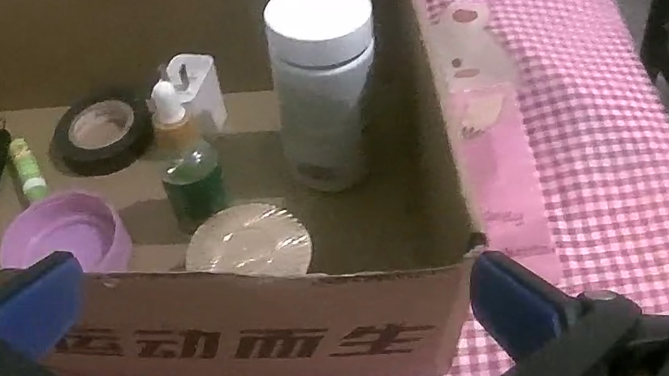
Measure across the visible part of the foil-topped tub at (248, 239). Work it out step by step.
Actual span ≈ 5.6 cm
Edges: (191, 238), (310, 238)
Span in pixels = 310 − 191 = 119 px
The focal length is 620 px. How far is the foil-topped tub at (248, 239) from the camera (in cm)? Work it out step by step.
Distance = focal length × actual span ÷ span in pixels = 620 × 5.6 ÷ 119 = 29.2 cm
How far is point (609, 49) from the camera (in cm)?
40.9
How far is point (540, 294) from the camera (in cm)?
9.9
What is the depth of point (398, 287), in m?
0.196
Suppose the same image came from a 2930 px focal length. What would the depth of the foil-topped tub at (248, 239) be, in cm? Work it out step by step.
Distance = focal length × actual span ÷ span in pixels = 2930 × 5.6 ÷ 119 = 137.9 cm
